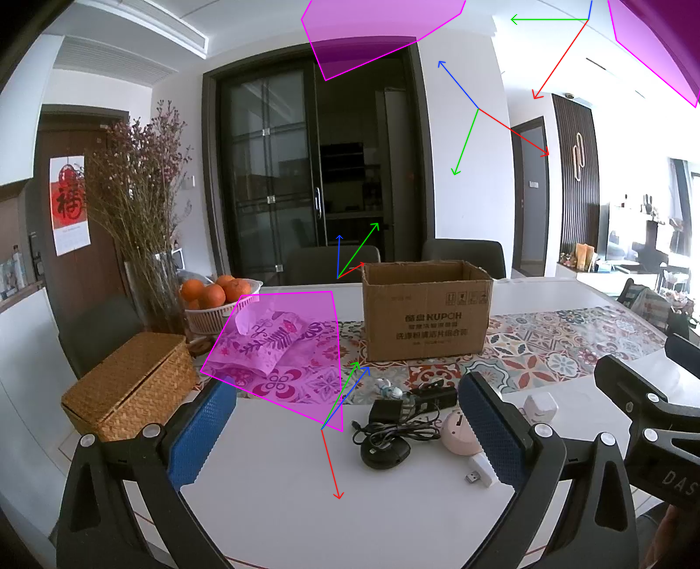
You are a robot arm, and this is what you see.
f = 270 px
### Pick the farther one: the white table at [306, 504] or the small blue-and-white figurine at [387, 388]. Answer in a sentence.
Comparing the white table at [306, 504] with the small blue-and-white figurine at [387, 388], the object at greater depth is the small blue-and-white figurine.

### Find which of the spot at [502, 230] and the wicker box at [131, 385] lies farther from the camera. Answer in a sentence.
Measured from the camera, the farther of the spot at [502, 230] and the wicker box at [131, 385] is the spot at [502, 230].

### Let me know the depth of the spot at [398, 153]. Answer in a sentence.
Seen from the camera, the spot at [398, 153] lies at a depth of 1670 mm.

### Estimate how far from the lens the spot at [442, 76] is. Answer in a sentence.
The distance from the camera to the spot at [442, 76] is 1230 mm.

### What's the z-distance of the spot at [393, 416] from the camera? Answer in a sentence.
Relative to the camera, the spot at [393, 416] sits at a depth of 323 mm.

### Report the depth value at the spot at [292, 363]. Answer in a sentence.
Looking through the camera, the spot at [292, 363] is about 506 mm away.

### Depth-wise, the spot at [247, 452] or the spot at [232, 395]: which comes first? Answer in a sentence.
In the depth comparison of the spot at [247, 452] and the spot at [232, 395], the closer one is the spot at [232, 395].

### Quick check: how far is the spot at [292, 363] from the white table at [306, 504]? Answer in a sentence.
The 3D distance between the spot at [292, 363] and the white table at [306, 504] comes to 298 mm.

